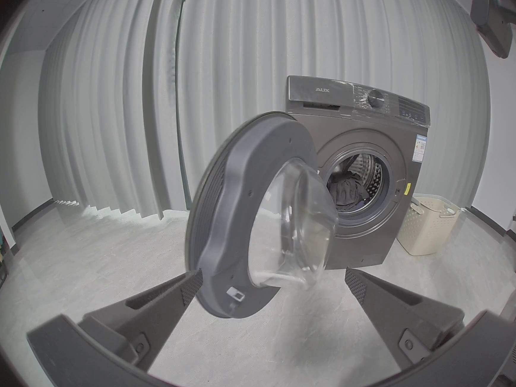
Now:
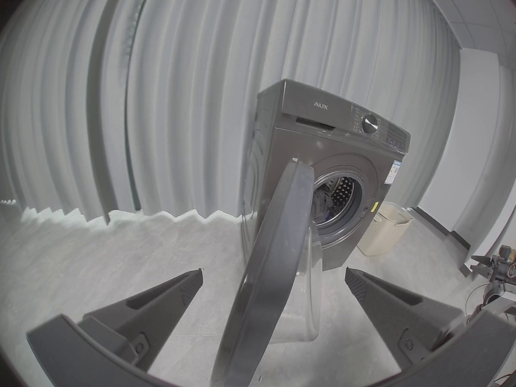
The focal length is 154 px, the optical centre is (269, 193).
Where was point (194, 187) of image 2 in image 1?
hidden
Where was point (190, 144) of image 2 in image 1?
hidden
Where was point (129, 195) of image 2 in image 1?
[181, 195]
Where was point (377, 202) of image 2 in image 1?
[409, 183]
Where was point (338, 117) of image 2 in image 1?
[341, 97]
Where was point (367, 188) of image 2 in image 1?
[393, 166]
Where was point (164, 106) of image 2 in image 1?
[209, 119]
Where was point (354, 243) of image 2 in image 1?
[393, 235]
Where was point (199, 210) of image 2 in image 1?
hidden
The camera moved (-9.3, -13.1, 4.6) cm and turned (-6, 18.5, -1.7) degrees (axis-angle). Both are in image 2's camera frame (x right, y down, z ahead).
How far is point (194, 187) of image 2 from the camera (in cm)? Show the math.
In image 1: hidden, so can't triangulate
Estimated depth ≈ 96.8 cm
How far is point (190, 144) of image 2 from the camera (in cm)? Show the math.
In image 1: hidden, so can't triangulate
Estimated depth ≈ 82.8 cm
